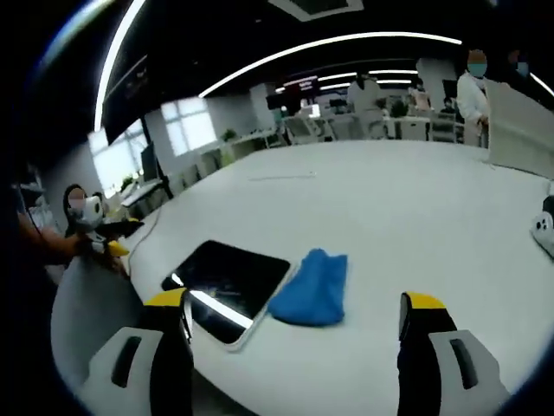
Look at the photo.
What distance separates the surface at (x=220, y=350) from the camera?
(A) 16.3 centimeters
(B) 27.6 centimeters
A
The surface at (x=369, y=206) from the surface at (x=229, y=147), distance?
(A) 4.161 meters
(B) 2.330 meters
A
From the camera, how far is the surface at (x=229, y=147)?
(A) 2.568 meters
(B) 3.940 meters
B
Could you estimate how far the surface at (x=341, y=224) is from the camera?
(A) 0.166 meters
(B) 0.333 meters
B
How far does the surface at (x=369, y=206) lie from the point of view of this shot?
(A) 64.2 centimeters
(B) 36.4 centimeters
B
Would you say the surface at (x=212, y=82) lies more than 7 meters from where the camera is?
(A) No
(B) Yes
A
